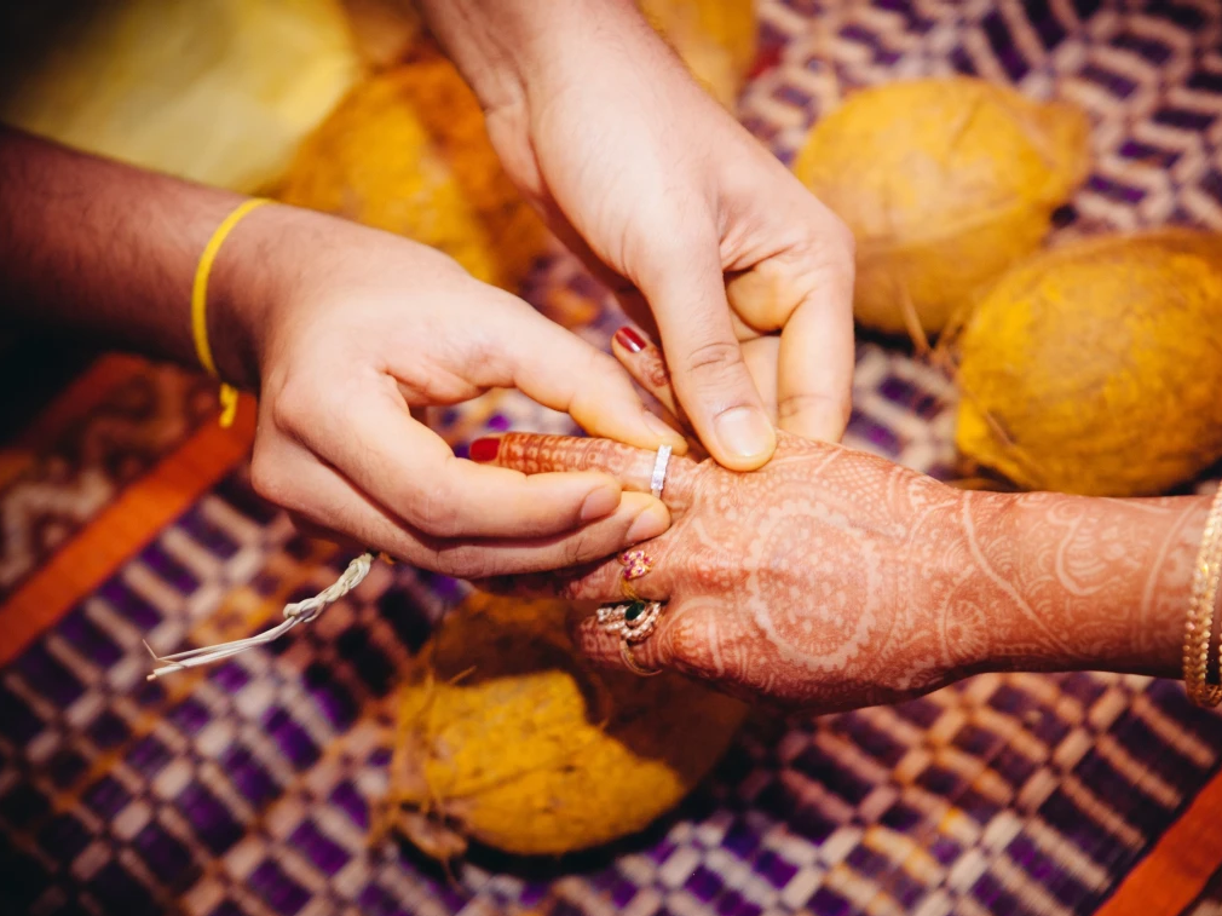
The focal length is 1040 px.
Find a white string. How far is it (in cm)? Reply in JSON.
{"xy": [274, 633], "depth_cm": 29.7}
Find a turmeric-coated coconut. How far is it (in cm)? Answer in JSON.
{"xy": [541, 737], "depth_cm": 35.6}
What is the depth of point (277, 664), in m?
0.443
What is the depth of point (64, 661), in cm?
45.1
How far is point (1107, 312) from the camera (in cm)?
37.8
